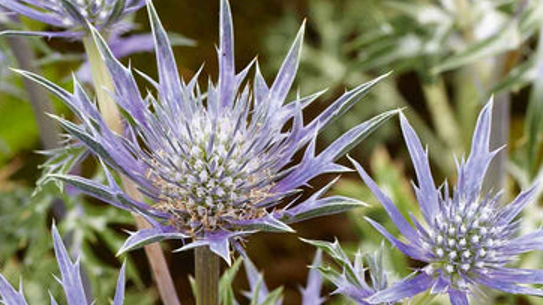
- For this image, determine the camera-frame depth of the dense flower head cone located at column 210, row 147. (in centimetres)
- I'd say 30.2 centimetres.
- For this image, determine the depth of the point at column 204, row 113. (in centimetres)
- I'd say 30.9 centimetres.
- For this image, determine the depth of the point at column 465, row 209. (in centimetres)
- I'd say 29.9 centimetres.
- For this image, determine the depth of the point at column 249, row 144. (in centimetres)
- I'd say 30.6 centimetres.
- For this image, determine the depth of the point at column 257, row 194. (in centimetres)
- I'd say 30.4 centimetres.
